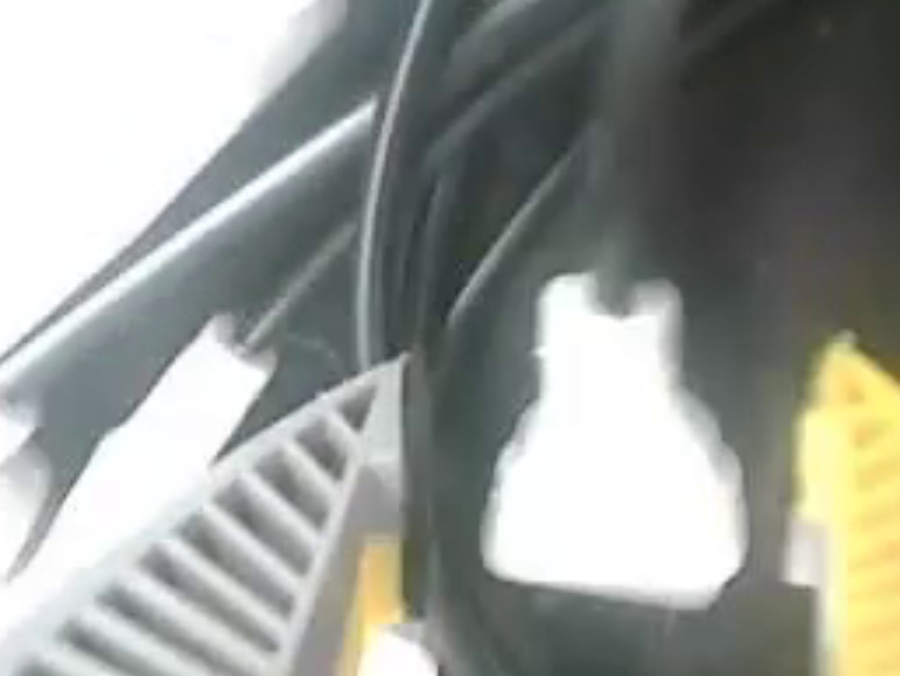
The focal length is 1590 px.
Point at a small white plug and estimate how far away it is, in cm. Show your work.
Position in the image: (614, 492)
Edge pixels: (604, 595), (656, 284)
Apparent size = √((656 - 604)² + (595 - 284)²) = 315 px
Real size ≈ 2.9 cm
Depth = focal length × real size / apparent size = 1590 × 2.9 / 315 = 14.6 cm
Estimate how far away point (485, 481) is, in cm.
15.9
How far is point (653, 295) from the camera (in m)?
0.142
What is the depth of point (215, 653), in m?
0.094
